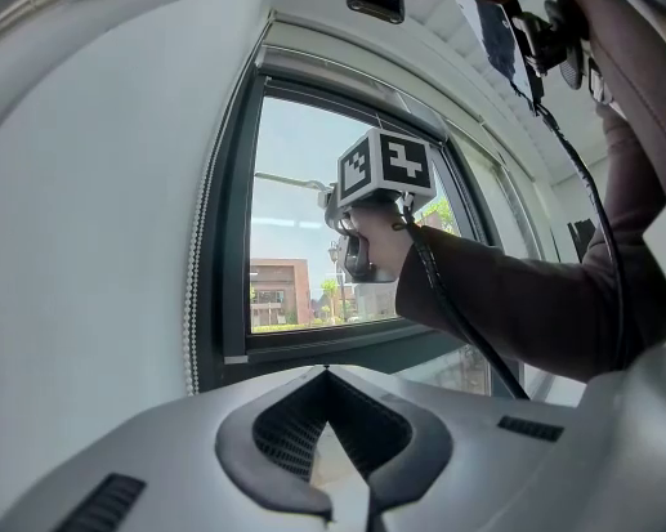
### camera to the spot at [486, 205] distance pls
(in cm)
approx. 66 cm

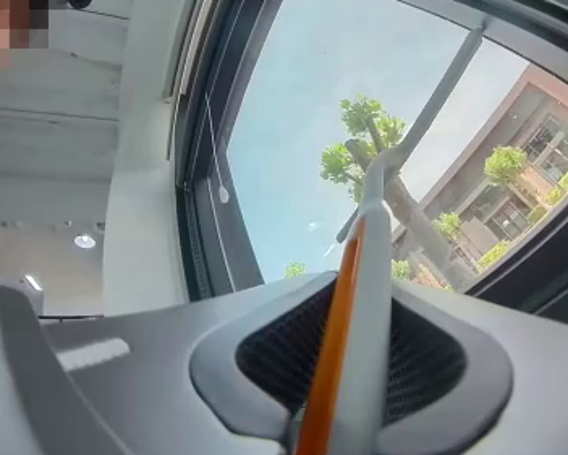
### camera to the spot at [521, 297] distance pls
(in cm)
approx. 9 cm

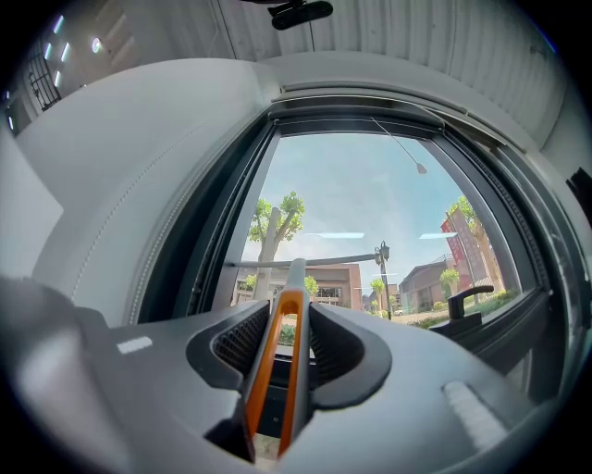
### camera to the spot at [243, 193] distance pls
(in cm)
approx. 28 cm

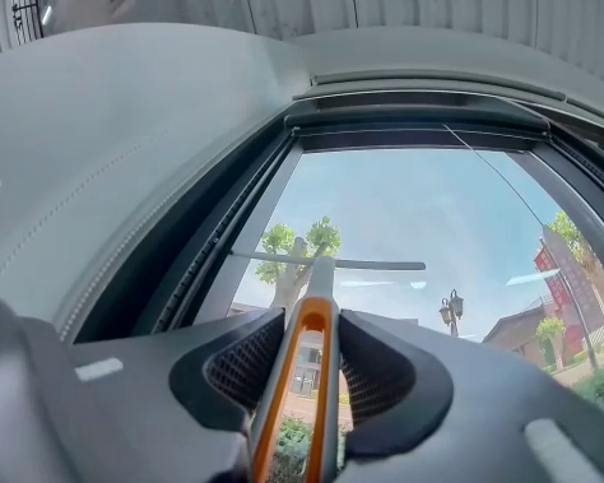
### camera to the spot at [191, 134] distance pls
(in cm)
approx. 25 cm

